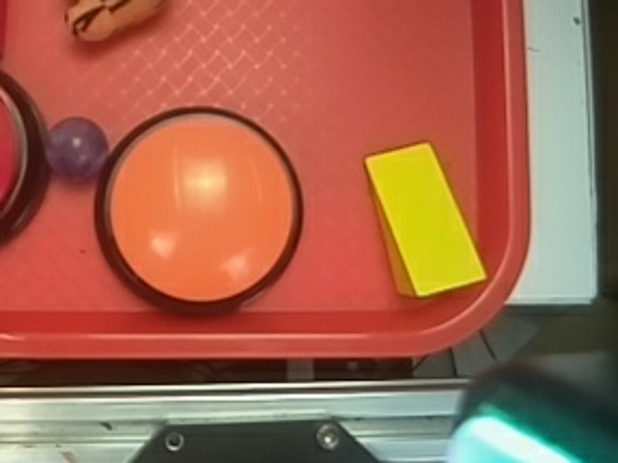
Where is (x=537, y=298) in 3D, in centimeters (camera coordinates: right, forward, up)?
(10.0, 32.8, -2.9)

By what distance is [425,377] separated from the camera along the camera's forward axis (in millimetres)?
316

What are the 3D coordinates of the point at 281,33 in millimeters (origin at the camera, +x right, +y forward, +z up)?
(-11, 307, 85)

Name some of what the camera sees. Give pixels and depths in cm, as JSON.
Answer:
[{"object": "red tray", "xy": [339, 63], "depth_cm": 31.2}, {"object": "orange button", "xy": [199, 212], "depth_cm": 26.6}]

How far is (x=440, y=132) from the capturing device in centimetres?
32.0

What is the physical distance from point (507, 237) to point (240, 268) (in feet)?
0.383

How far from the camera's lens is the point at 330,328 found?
30.0cm

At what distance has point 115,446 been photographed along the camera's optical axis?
11.02 inches

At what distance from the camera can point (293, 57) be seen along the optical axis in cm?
30.8

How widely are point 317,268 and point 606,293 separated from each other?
133mm

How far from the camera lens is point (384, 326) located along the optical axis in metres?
0.305

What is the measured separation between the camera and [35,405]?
27.5 centimetres

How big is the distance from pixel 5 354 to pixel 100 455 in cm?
5.6

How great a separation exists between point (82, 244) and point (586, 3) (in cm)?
25.3

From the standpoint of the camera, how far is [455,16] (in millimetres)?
323
